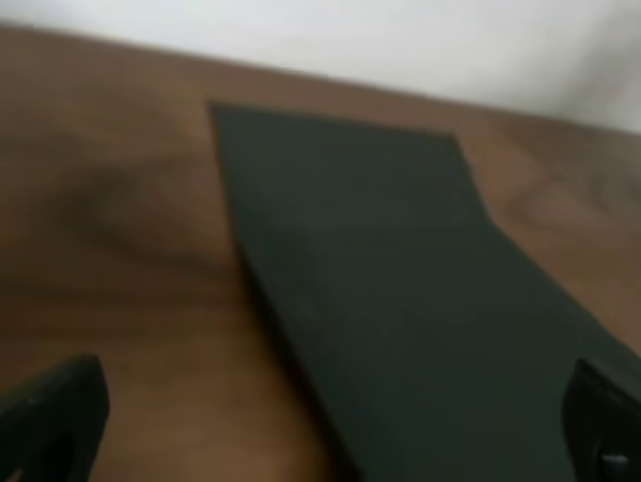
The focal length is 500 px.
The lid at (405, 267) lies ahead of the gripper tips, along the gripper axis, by 7.1in.
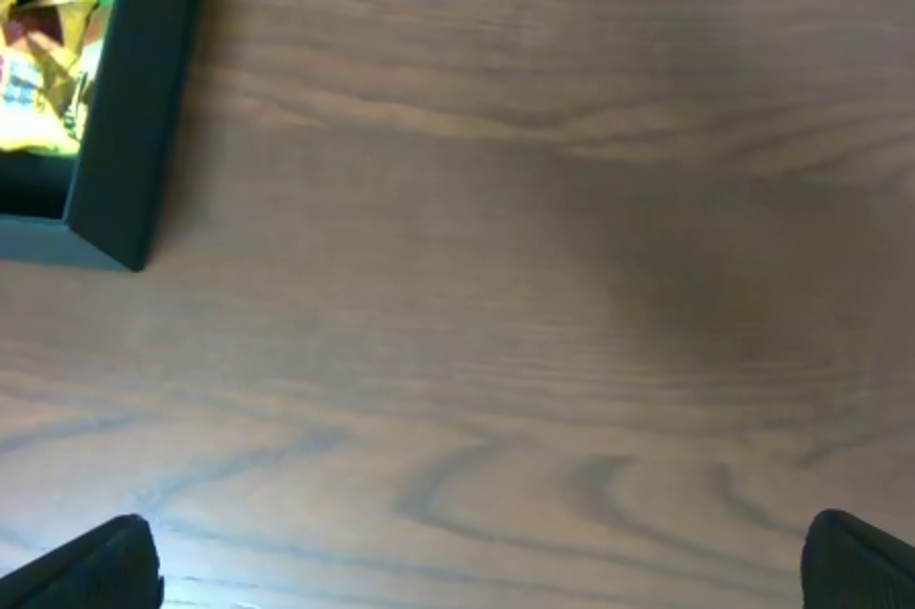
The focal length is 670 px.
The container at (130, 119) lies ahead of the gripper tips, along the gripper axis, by 10.8in.
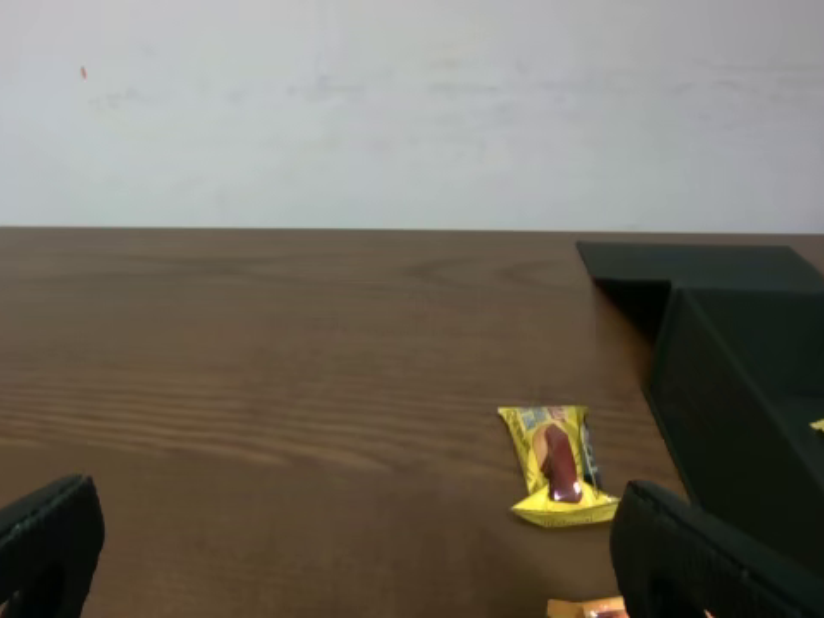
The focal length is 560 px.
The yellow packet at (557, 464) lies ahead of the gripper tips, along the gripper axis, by 5.9in.
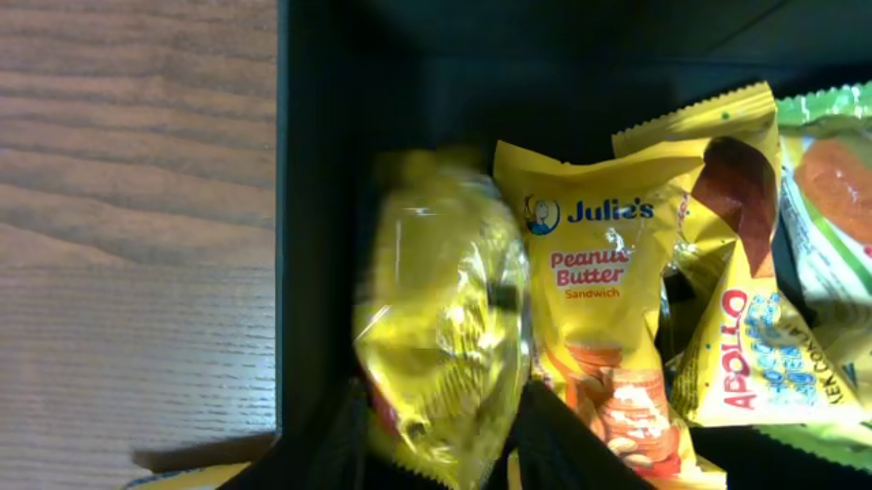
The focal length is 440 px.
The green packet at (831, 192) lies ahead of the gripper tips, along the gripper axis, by 2.3in.
